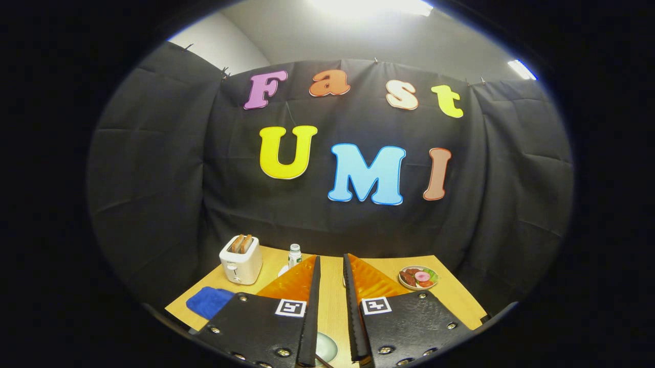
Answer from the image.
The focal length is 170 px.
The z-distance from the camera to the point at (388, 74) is 0.71 m.
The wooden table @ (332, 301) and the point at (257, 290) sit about 0.28 m from each other.
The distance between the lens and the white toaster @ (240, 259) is 0.43 m.
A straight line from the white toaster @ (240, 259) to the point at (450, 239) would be 1.08 m long.
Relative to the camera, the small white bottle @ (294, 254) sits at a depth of 0.56 m.
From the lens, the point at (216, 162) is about 0.78 m away.
